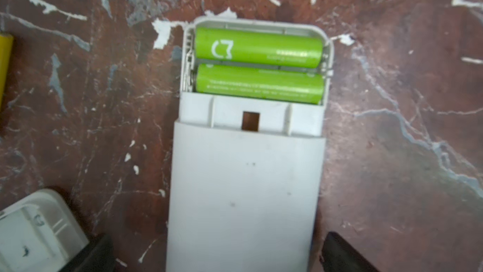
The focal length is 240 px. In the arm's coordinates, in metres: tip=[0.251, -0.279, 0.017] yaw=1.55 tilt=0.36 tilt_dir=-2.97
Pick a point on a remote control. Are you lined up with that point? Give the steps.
Remote control: pixel (243, 211)
Spot straight below the gripper: (216, 248)
Gap right in the image ≈ 0.011 m
Gap up in the image ≈ 0.019 m
Image right, in the arm's axes = (cos(yaw), sin(yaw)) = (cos(1.55), sin(1.55)) = (0.021, 1.000)
Image up, in the arm's axes = (-sin(yaw), cos(yaw)) = (-1.000, 0.021)
Move = gap right * image right + gap up * image up = 0.011 * (0.021, 1.000) + 0.019 * (-1.000, 0.021) = (-0.019, 0.011) m
Target = tip + move = (0.251, -0.279) + (-0.019, 0.011) = (0.232, -0.268) m
Length of the move = sqrt((-0.019)^2 + 0.011^2) = 0.022 m
Lined up (within 0.02 m)? 0.022 >= 0.02, so no
